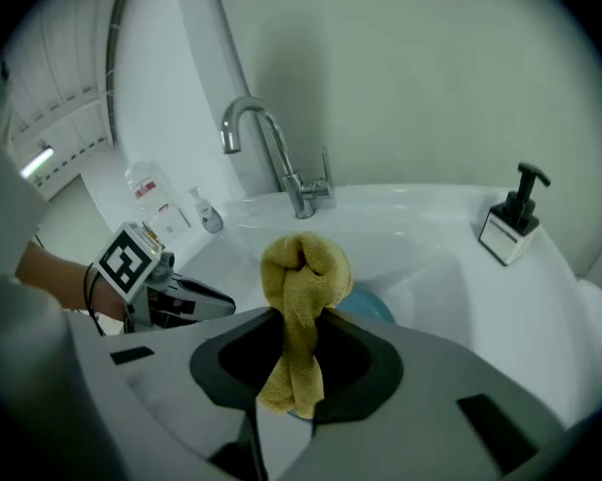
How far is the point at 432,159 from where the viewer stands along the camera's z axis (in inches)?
11.47

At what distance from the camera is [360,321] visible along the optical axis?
76 mm

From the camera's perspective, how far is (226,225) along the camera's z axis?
48.5cm

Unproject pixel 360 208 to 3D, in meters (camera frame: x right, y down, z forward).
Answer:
(0.128, -0.069, 0.315)

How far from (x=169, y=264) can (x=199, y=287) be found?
65 millimetres

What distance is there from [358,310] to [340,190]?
0.824ft

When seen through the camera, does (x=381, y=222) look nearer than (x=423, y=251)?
No

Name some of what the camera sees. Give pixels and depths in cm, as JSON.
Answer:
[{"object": "cloth", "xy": [301, 274], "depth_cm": 9.4}, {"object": "tap", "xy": [299, 194], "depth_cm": 32.1}, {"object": "plate", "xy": [370, 304], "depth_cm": 25.2}]

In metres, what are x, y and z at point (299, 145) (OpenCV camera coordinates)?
(-0.005, -0.325, 0.469)

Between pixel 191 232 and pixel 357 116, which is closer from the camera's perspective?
pixel 357 116

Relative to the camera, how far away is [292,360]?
3.72 inches

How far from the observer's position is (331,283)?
3.41 inches

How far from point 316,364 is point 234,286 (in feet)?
1.322

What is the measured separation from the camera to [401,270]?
24.9 centimetres

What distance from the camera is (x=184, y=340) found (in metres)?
0.049

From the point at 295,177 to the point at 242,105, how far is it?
6.40 inches

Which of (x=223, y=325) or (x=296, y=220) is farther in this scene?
(x=296, y=220)

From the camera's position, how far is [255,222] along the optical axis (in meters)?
0.419
